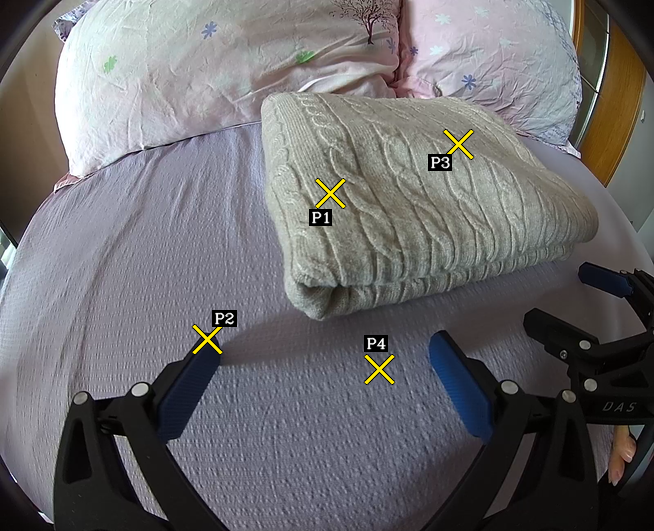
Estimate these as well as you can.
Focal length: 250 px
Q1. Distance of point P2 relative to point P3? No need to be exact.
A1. Around 6 in, point to point.

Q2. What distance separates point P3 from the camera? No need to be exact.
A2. It's 5 in away.

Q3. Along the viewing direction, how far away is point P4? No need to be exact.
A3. Around 4 in.

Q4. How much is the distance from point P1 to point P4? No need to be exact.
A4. Straight line: 3 in.

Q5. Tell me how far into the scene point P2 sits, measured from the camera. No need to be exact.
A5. It's 4 in away.

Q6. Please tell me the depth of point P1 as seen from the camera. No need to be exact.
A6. Around 4 in.

